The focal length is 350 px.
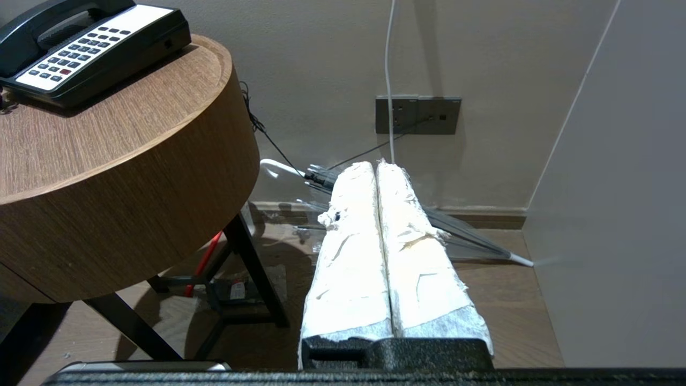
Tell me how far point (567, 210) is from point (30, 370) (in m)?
1.290

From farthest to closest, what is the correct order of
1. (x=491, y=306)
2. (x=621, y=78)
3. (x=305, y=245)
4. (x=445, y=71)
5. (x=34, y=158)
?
1. (x=305, y=245)
2. (x=491, y=306)
3. (x=445, y=71)
4. (x=621, y=78)
5. (x=34, y=158)

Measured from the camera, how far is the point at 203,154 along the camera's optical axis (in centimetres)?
38.8

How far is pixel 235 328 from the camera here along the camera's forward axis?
0.828m

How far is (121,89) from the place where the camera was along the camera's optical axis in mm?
439

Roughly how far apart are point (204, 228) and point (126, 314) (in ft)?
0.733

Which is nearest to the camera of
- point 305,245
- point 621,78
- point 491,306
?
point 621,78

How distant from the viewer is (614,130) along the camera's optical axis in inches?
22.17

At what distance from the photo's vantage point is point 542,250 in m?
0.852

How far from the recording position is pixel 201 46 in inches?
19.90

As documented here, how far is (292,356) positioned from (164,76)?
632 millimetres

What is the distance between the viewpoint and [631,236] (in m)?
0.524

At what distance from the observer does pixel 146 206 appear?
0.358 metres

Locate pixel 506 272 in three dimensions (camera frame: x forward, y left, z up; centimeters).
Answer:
(89.6, -42.7, -19.3)

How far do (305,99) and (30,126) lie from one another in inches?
18.54

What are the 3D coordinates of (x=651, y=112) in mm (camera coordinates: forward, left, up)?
(480, -439, 122)

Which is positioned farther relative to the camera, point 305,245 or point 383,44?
point 305,245

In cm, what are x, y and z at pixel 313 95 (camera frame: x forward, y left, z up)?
(73.9, 6.4, 22.2)

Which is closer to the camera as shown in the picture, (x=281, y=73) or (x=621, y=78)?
(x=621, y=78)

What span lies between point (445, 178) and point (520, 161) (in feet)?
0.595

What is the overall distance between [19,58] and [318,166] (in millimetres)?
584

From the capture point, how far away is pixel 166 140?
0.342 metres

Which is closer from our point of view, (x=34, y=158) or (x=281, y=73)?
(x=34, y=158)
